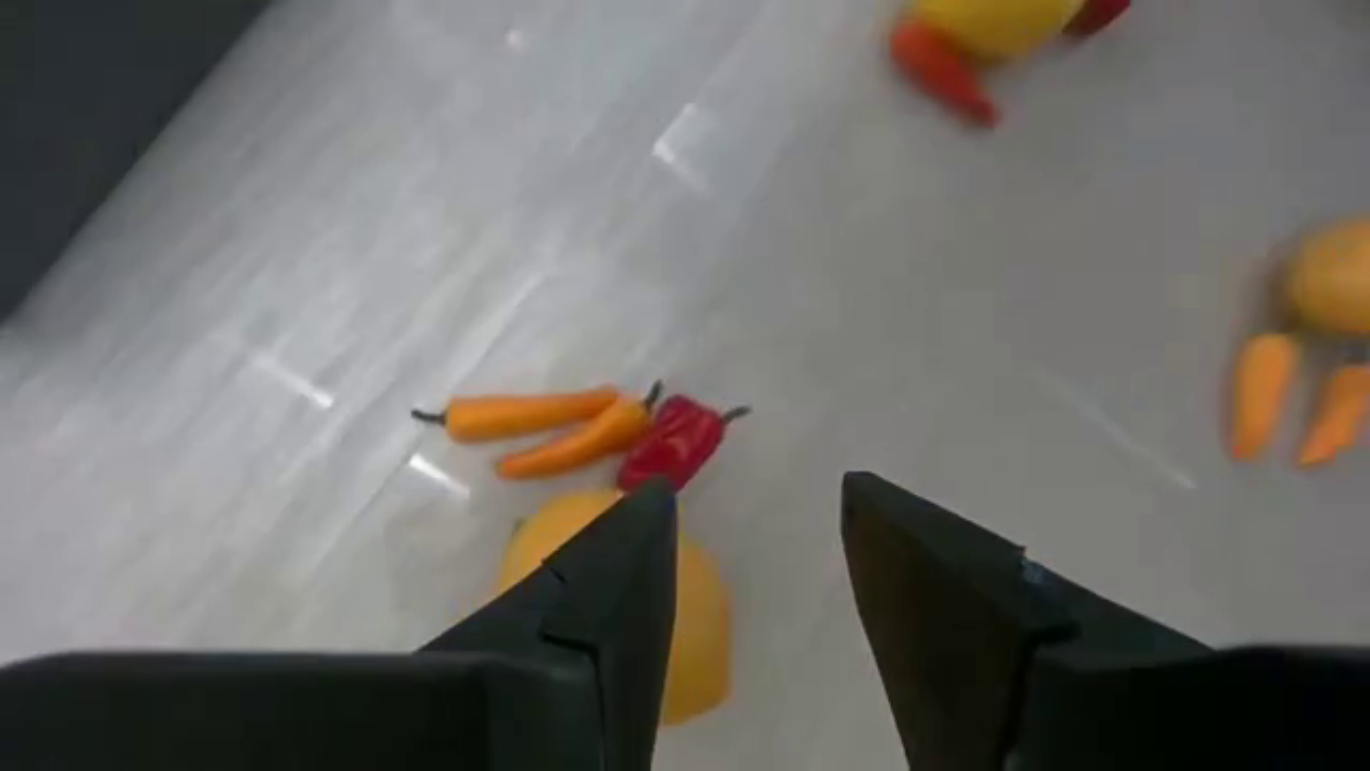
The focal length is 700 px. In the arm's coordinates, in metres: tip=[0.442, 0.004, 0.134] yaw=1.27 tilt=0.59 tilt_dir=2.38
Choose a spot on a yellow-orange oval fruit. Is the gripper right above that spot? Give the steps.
Yellow-orange oval fruit: pixel (1330, 268)
Going straight down, the gripper lands at: (613, 513)
Gap right in the picture ~ 0.292 m
Gap up in the picture ~ 0.099 m
Picture right, in the arm's axes = (cos(yaw), sin(yaw)) = (cos(1.27), sin(1.27)) = (0.296, 0.955)
Picture up, in the arm's axes = (-sin(yaw), cos(yaw)) = (-0.955, 0.296)
Move = gap right * picture right + gap up * picture up = 0.292 * (0.296, 0.955) + 0.099 * (-0.955, 0.296) = (-0.008, 0.308) m
New position = tip + move = (0.442, 0.004) + (-0.008, 0.308) = (0.434, 0.312) m
Length of the move = sqrt((-0.008)**2 + 0.308**2) = 0.308 m
Lined up (within 0.02 m)? 0.308 >= 0.02, so no
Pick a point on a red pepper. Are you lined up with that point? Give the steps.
Red pepper: pixel (681, 440)
Going straight down, the gripper lands at: (613, 513)
Gap right in the picture ~ 0.017 m
Gap up in the picture ~ 0.023 m
Picture right, in the arm's axes = (cos(yaw), sin(yaw)) = (cos(1.27), sin(1.27)) = (0.296, 0.955)
Picture up, in the arm's axes = (-sin(yaw), cos(yaw)) = (-0.955, 0.296)
Move = gap right * picture right + gap up * picture up = 0.017 * (0.296, 0.955) + 0.023 * (-0.955, 0.296) = (-0.017, 0.023) m
New position = tip + move = (0.442, 0.004) + (-0.017, 0.023) = (0.425, 0.027) m
Length of the move = sqrt((-0.017)**2 + 0.023**2) = 0.029 m
Lined up (within 0.02 m)? 0.029 >= 0.02, so no
